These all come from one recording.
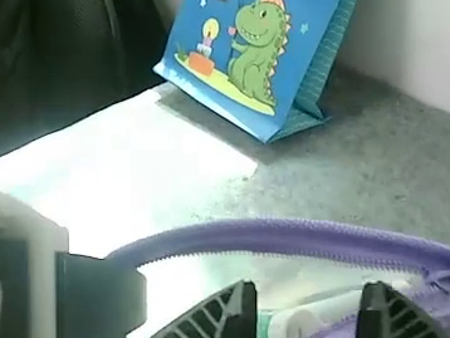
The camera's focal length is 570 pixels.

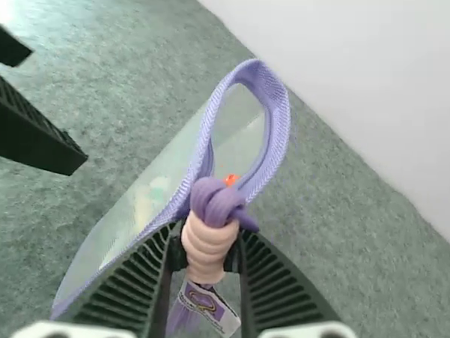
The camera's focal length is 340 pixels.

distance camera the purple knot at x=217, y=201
About 10.7 cm.
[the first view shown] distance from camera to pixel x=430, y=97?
About 53.8 cm.
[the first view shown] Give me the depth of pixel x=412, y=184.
About 45.2 cm.
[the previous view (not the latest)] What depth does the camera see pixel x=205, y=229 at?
About 16.9 cm.
